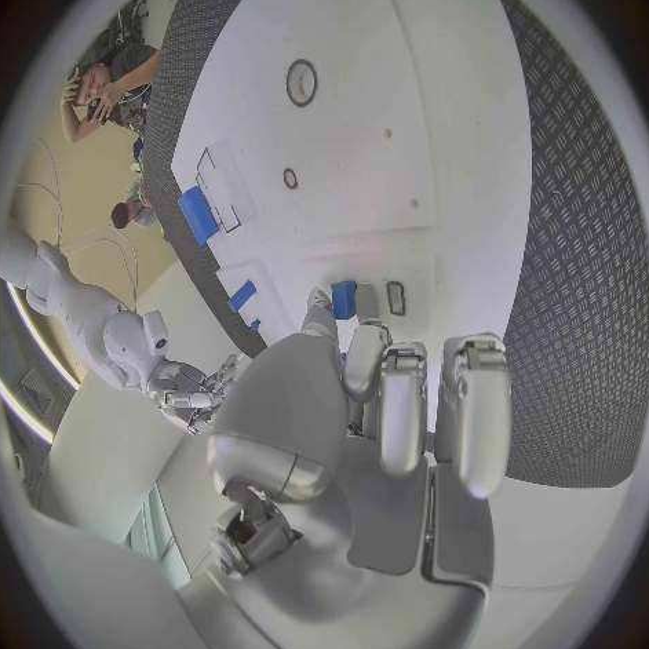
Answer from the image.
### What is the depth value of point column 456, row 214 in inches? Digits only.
2.8

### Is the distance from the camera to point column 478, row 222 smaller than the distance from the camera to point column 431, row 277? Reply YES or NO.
YES

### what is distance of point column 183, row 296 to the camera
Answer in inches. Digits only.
42.0

